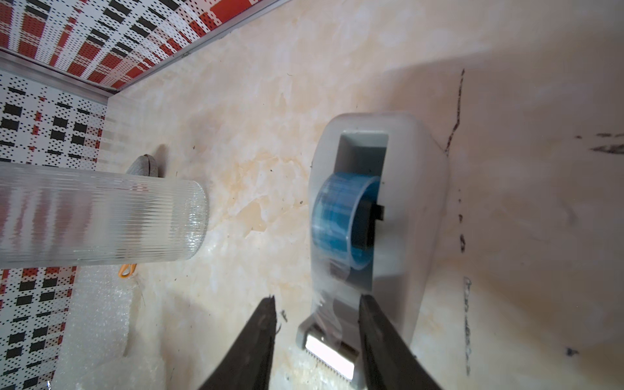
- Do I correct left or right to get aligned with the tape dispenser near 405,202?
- I'd say right.
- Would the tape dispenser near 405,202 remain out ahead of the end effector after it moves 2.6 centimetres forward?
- No.
